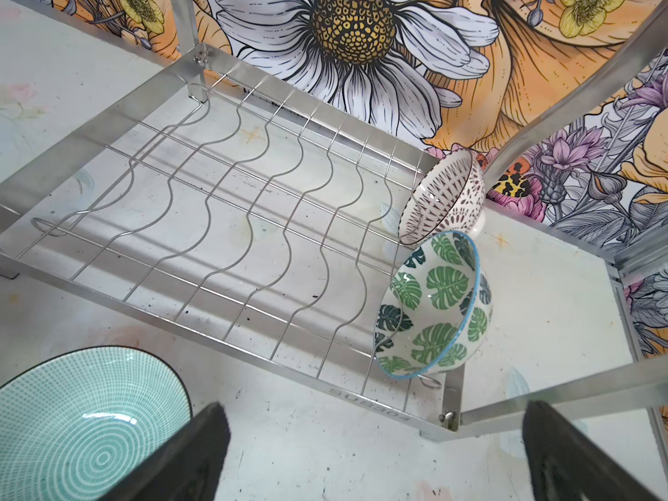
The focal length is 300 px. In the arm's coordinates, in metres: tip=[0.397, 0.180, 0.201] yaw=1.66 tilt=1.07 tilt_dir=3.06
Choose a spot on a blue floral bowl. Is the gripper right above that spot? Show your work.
Blue floral bowl: at (76, 420)
Going straight down, the gripper lands at: (303, 445)
Error right in the picture: about -0.151 m
Error up in the picture: about 0.011 m
Picture right, in the arm's axes = (cos(yaw), sin(yaw)) = (cos(1.66), sin(1.66)) = (-0.089, 0.996)
Picture up, in the arm's axes = (-sin(yaw), cos(yaw)) = (-0.996, -0.089)
Move = error right * picture right + error up * picture up = -0.151 * (-0.089, 0.996) + 0.011 * (-0.996, -0.089) = (0.002, -0.151) m
Target = tip + move = (0.397, 0.180) + (0.002, -0.151) = (0.399, 0.029) m
Length of the move = sqrt(0.002^2 + (-0.151)^2) = 0.151 m
Lined up (within 0.02 m)? 0.151 >= 0.02, so no
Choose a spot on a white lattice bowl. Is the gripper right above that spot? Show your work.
White lattice bowl: at (455, 212)
Going straight down, the gripper lands at: (303, 445)
Error right in the picture: about 0.104 m
Error up in the picture: about 0.164 m
Picture right, in the arm's axes = (cos(yaw), sin(yaw)) = (cos(1.66), sin(1.66)) = (-0.089, 0.996)
Picture up, in the arm's axes = (-sin(yaw), cos(yaw)) = (-0.996, -0.089)
Move = error right * picture right + error up * picture up = 0.104 * (-0.089, 0.996) + 0.164 * (-0.996, -0.089) = (-0.173, 0.089) m
Target = tip + move = (0.397, 0.180) + (-0.173, 0.089) = (0.224, 0.269) m
Length of the move = sqrt((-0.173)^2 + 0.089^2) = 0.195 m
Lined up (within 0.02 m)? 0.195 >= 0.02, so no
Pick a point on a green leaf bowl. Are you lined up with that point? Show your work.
Green leaf bowl: at (434, 319)
Going straight down, the gripper lands at: (303, 445)
Error right in the picture: about 0.107 m
Error up in the picture: about 0.093 m
Picture right, in the arm's axes = (cos(yaw), sin(yaw)) = (cos(1.66), sin(1.66)) = (-0.089, 0.996)
Picture up, in the arm's axes = (-sin(yaw), cos(yaw)) = (-0.996, -0.089)
Move = error right * picture right + error up * picture up = 0.107 * (-0.089, 0.996) + 0.093 * (-0.996, -0.089) = (-0.102, 0.098) m
Target = tip + move = (0.397, 0.180) + (-0.102, 0.098) = (0.295, 0.278) m
Length of the move = sqrt((-0.102)^2 + 0.098^2) = 0.141 m
Lined up (within 0.02 m)? 0.141 >= 0.02, so no
